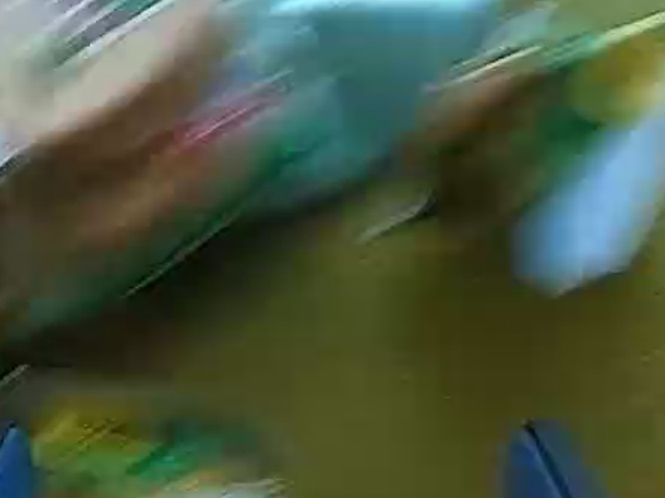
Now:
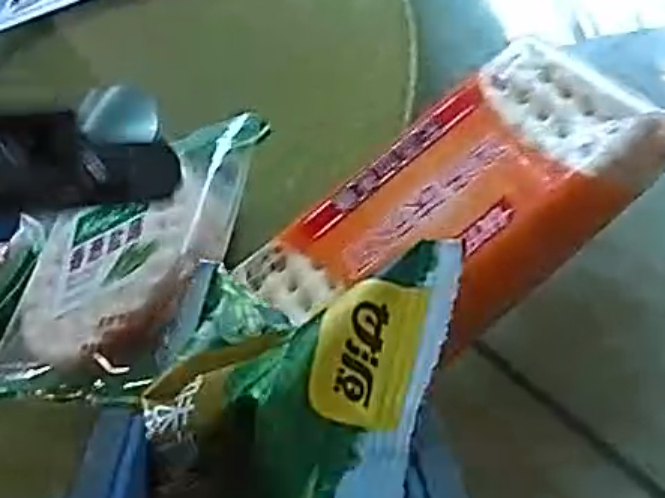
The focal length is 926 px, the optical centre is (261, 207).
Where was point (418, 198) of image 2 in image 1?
out of view
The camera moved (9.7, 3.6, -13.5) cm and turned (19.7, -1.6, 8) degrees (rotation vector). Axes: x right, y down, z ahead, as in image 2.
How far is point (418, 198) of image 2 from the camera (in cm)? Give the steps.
Same point in image 1: out of view, so can't triangulate
Estimated depth ≈ 21.5 cm
